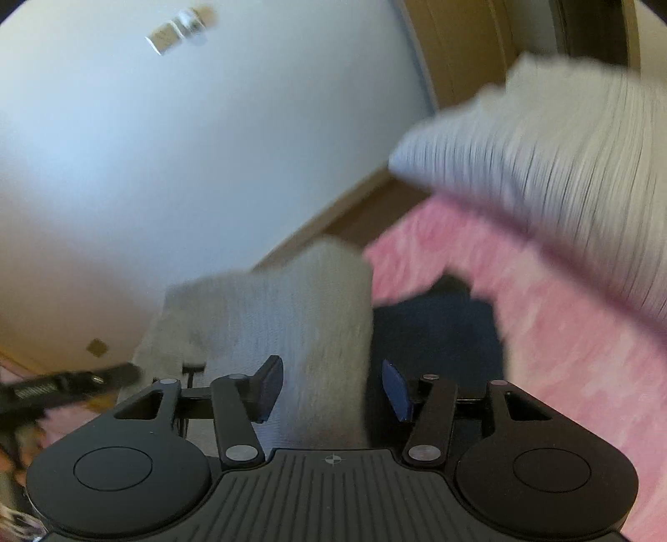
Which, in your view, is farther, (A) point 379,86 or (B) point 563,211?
(A) point 379,86

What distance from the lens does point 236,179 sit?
44.75 inches

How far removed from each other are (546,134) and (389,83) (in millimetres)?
1178

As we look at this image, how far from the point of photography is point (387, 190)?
4.955 ft

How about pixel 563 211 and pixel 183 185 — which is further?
pixel 183 185

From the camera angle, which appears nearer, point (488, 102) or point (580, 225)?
point (580, 225)

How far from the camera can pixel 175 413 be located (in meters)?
0.07

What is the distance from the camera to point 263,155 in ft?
3.71

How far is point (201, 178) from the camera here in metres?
1.06

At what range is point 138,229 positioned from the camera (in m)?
1.03

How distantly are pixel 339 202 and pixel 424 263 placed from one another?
3.769 feet

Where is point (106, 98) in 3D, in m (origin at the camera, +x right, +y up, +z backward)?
(-0.727, 0.651, -0.694)

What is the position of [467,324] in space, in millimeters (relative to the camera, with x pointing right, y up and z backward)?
(98, -22, -194)

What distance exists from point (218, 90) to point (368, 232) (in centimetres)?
88.0

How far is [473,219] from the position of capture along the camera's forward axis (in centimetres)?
37.2

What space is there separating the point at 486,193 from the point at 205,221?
1.10 meters

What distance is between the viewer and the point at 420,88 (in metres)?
1.23

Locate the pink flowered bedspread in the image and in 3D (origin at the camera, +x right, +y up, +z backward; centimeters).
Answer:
(563, 355), at (24.2, -6.3, -23.8)
